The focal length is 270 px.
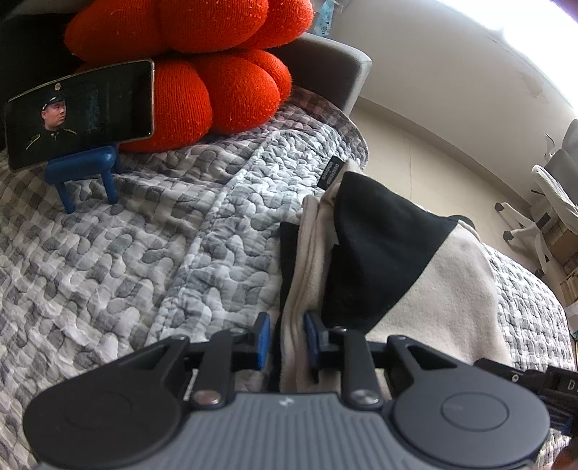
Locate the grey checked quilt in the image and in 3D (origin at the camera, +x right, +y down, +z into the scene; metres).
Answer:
(126, 253), at (-0.131, -0.001, 0.196)

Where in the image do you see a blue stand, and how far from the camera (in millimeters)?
(87, 170), 182 millimeters

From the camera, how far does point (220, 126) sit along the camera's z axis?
0.950ft

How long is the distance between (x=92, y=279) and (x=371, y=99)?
202.1 centimetres

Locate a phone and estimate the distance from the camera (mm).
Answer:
(80, 112), 161 mm

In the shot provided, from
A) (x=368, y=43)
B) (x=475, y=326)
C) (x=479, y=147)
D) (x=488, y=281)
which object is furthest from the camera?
(x=479, y=147)

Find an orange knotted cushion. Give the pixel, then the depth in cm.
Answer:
[202, 72], 26.3 cm

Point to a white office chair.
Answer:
(557, 190)

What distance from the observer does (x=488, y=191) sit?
153.8 centimetres

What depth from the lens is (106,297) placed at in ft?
0.558

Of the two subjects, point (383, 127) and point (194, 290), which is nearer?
point (194, 290)

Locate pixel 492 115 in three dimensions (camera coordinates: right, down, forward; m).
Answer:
(1.488, -1.001, 1.316)

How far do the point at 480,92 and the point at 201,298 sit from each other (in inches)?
83.66

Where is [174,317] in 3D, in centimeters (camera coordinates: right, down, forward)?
(-7.3, 4.2, 16.5)

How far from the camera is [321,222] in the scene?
0.180 metres

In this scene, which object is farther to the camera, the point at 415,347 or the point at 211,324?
the point at 211,324

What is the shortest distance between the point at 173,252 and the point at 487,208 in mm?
1806

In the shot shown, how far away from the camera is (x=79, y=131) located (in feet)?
0.554

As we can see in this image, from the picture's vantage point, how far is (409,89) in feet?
4.875

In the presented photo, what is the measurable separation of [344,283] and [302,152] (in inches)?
9.32

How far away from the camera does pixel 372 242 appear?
17.8 centimetres

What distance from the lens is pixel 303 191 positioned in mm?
261
